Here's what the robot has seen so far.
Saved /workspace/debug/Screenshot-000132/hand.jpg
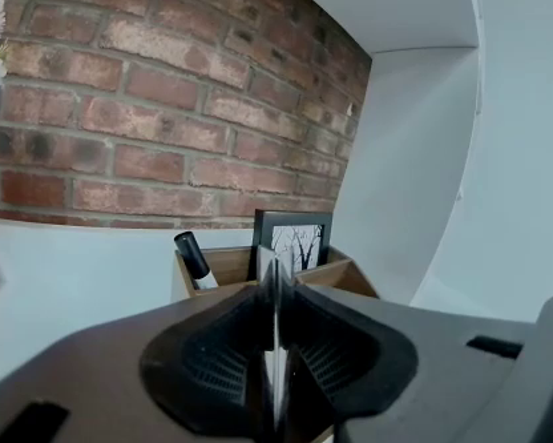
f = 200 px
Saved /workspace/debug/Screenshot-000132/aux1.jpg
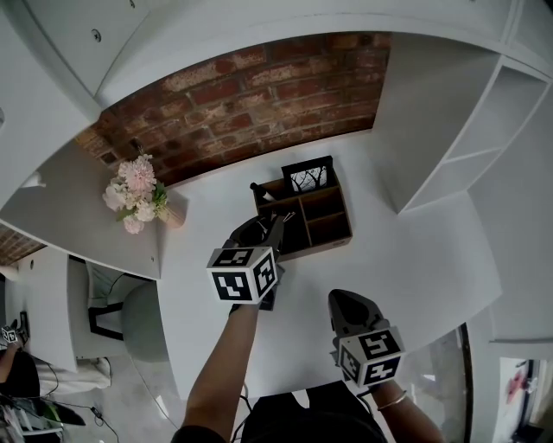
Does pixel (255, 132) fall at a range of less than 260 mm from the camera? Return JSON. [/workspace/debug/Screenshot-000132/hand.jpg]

{"answer": false}

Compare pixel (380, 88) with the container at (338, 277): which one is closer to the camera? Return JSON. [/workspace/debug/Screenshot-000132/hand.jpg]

{"answer": "container at (338, 277)"}

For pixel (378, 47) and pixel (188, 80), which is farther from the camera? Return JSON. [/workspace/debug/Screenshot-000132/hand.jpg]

{"answer": "pixel (378, 47)"}

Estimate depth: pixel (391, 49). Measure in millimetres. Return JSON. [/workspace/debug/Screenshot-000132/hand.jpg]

{"answer_mm": 304}

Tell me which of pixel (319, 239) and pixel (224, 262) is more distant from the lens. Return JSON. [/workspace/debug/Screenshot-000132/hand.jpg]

{"answer": "pixel (319, 239)"}

